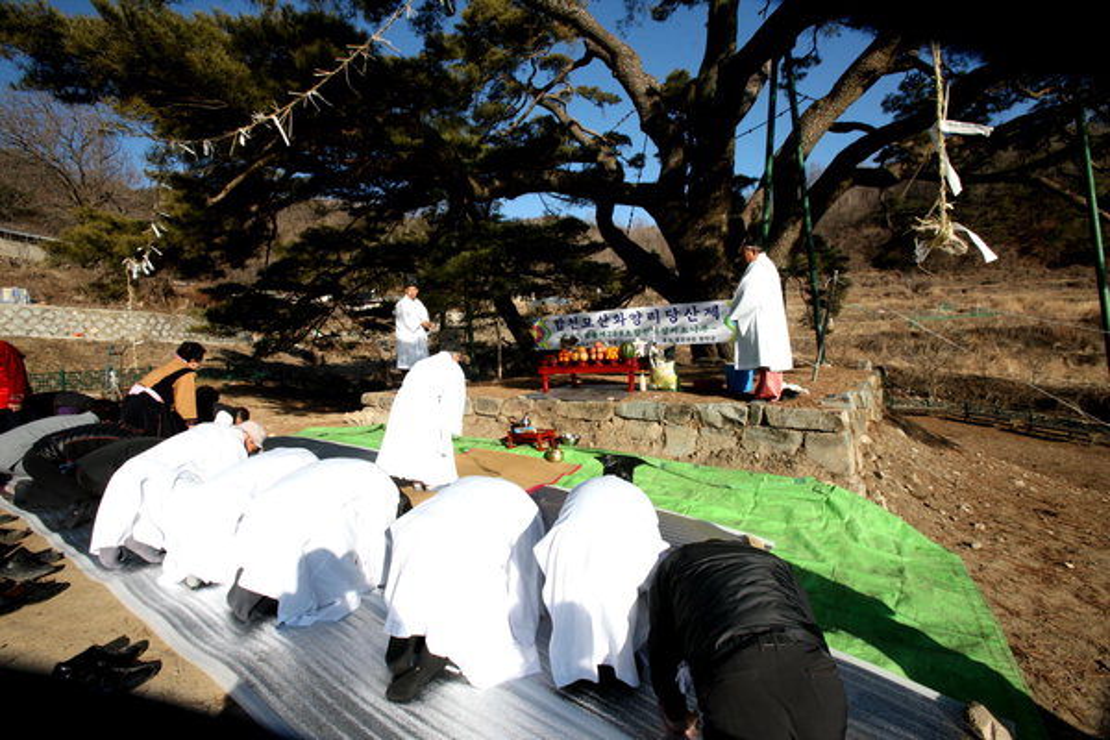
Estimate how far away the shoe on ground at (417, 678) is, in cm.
215.2
